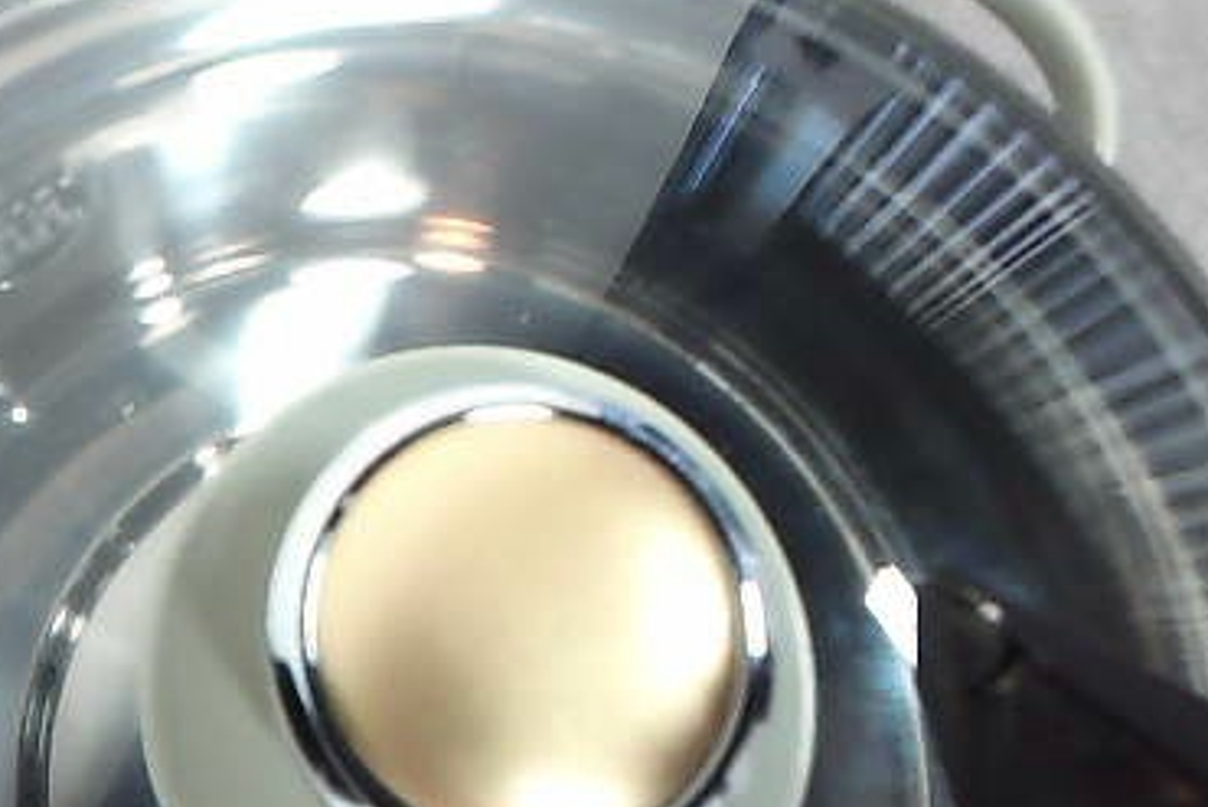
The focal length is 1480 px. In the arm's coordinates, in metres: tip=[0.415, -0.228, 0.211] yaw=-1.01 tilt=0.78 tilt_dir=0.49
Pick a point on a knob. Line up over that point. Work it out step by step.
Knob: at (517, 681)
Going straight down, the gripper lands at: (418, 624)
Gap right in the image ≈ 0.008 m
Gap up in the image ≈ -0.005 m
Image right, in the arm's axes = (cos(yaw), sin(yaw)) = (cos(-1.01), sin(-1.01)) = (0.532, -0.847)
Image up, in the arm's axes = (-sin(yaw), cos(yaw)) = (0.847, 0.532)
Move = gap right · image right + gap up · image up = 0.008 · (0.532, -0.847) + (-0.005) · (0.847, 0.532) = (0.000, -0.009) m
New position = tip + move = (0.415, -0.228) + (0.000, -0.009) = (0.415, -0.237) m
Length of the move = √(0.000² + (-0.009)²) = 0.009 m
Lined up already (within 0.02 m)? 0.009 < 0.02, so yes
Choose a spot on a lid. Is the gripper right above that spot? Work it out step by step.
Lid: at (70, 259)
Going straight down, the gripper lands at: (418, 624)
Gap right in the image ≈ -0.049 m
Gap up in the image ≈ 0.073 m
Image right, in the arm's axes = (cos(yaw), sin(yaw)) = (cos(-1.01), sin(-1.01)) = (0.532, -0.847)
Image up, in the arm's axes = (-sin(yaw), cos(yaw)) = (0.847, 0.532)
Move = gap right · image right + gap up · image up = -0.049 · (0.532, -0.847) + 0.073 · (0.847, 0.532) = (0.036, 0.080) m
New position = tip + move = (0.415, -0.228) + (0.036, 0.080) = (0.451, -0.148) m
Length of the move = √(0.036² + 0.080²) = 0.088 m
Lined up (within 0.02 m)? 0.088 ≥ 0.02, so no
